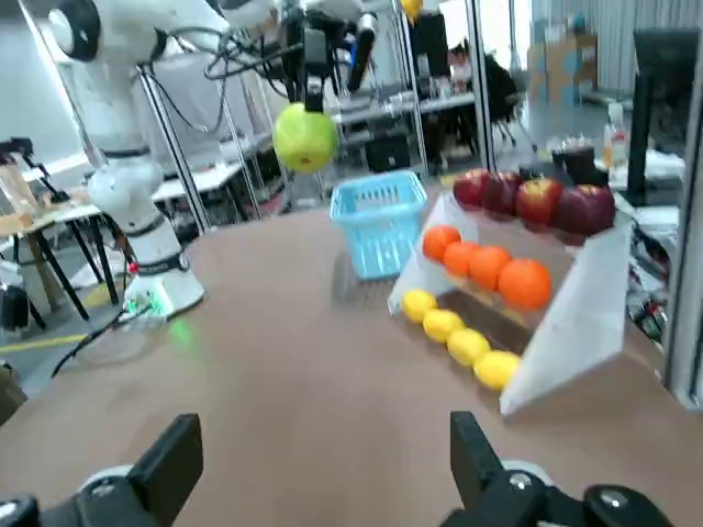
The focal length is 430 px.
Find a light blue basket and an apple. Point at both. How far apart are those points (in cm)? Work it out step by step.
Light blue basket: pixel (385, 246), depth: about 100.7 cm
Apple: pixel (538, 194), depth: about 62.2 cm
Difference in the image plane: about 20.6 cm
Depth difference = 100.7 - 62.2 = 38.5 cm
Distance = sqrt(difference in the image plane^2 + depth difference^2) = sqrt(20.6^2 + 38.5^2) = 43.7 cm
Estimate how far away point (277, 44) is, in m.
0.61
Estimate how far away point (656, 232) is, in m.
0.86
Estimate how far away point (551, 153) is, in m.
1.27
